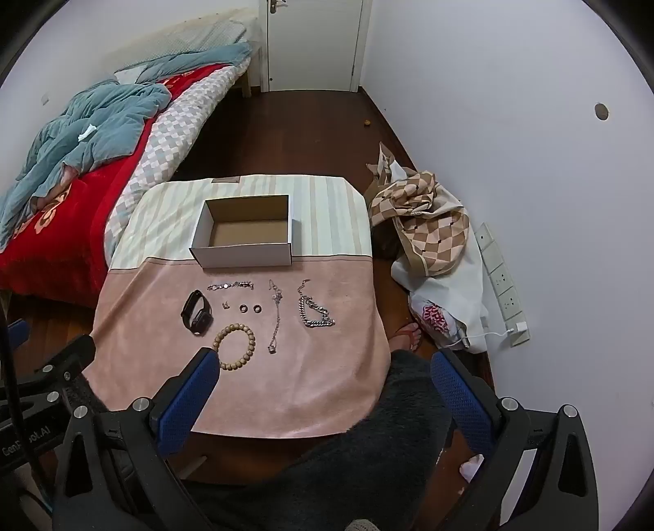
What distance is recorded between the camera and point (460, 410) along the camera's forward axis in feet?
0.248

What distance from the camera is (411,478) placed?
232mm

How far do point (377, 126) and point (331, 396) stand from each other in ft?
6.066

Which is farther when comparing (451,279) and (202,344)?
(451,279)

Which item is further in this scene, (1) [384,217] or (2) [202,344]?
(1) [384,217]

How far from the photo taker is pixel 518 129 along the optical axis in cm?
49.8

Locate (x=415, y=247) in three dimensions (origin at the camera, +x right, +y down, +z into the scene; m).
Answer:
(0.290, -0.095, 0.775)

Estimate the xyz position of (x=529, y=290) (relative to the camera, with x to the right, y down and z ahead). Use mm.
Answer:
(609, 39, 570)

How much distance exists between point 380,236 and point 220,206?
65.1 centimetres

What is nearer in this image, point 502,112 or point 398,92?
point 502,112

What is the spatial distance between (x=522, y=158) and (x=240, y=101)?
2156 millimetres

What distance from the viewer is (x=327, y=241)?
49.4 centimetres

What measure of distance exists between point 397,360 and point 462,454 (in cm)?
70.2

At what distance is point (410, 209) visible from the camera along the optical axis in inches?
32.62

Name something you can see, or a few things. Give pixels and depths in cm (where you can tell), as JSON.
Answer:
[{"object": "open white cardboard box", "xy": [245, 252], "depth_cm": 41.4}, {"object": "chunky silver chain", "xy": [315, 313]}, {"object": "thin necklace", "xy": [277, 297]}, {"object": "wooden bead bracelet", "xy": [237, 341]}, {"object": "power strip", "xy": [505, 286], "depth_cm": 67.3}, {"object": "thin silver bracelet", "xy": [231, 284]}]

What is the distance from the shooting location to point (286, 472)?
270 mm

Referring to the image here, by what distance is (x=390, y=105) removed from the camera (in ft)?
4.620

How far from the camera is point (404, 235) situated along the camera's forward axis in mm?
786
